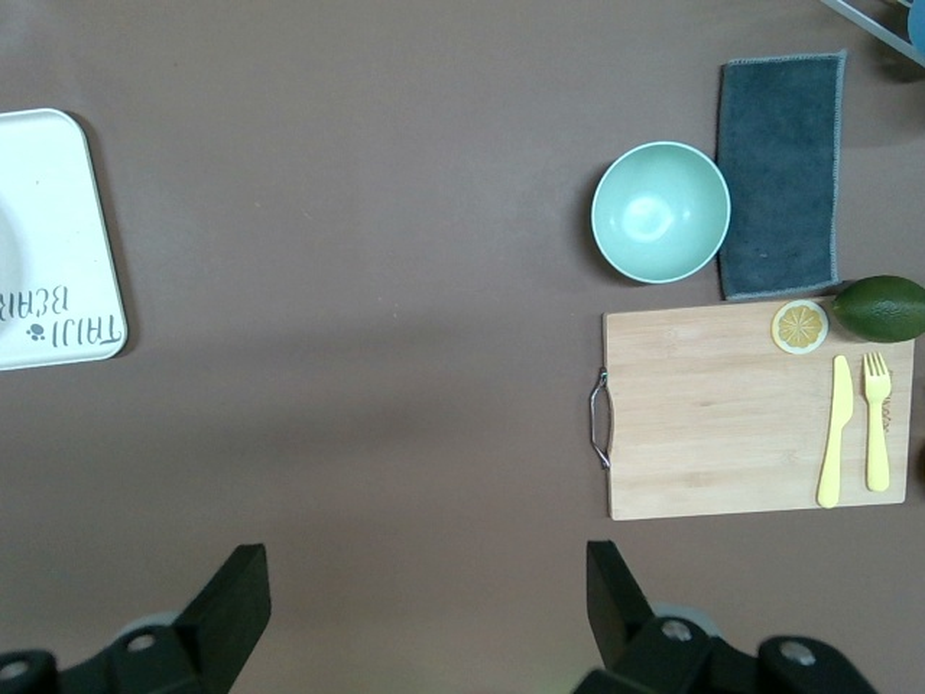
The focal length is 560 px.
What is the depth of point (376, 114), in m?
0.57
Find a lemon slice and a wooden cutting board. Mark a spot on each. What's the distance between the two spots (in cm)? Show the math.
Lemon slice: pixel (801, 321), depth ~ 58.5 cm
Wooden cutting board: pixel (720, 412), depth ~ 60.6 cm
Difference across the image ~ 12.4 cm
Depth difference = 60.6 - 58.5 = 2.1 cm
Straight-line distance = sqrt(difference across the image**2 + depth difference**2) = sqrt(12.4**2 + 2.1**2) = 12.6 cm
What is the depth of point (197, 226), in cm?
59.3
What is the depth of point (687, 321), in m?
0.59
